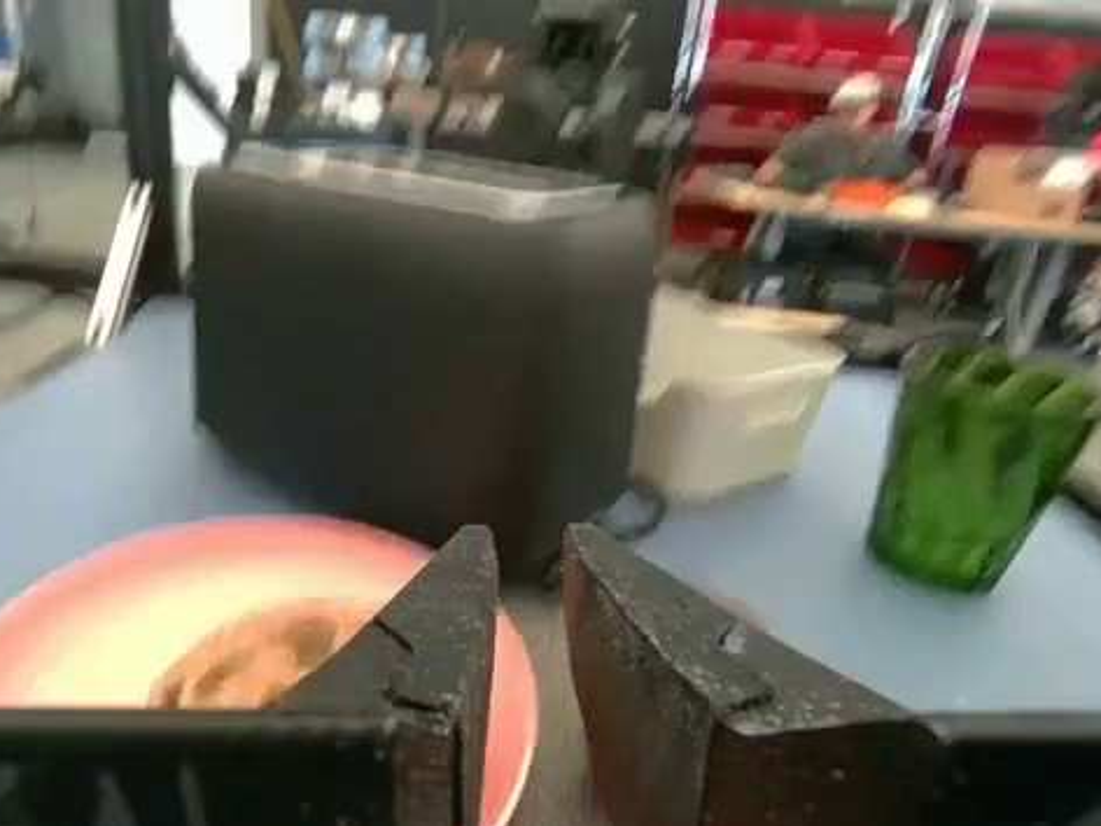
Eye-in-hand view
How far from the green cup at (994, 411) is the pink plate at (78, 645) (inches)? -> ~16.4 in
Looking at this picture, how long is the green cup at (994, 411) (inches)? -> ~5.1 in
Tell me the distance from the viewpoint to the green cup at (994, 411). [inches] -> ~13.9 in
How far is the pink plate at (78, 645) from me, looking through this camera (inches)? -> ~11.0 in
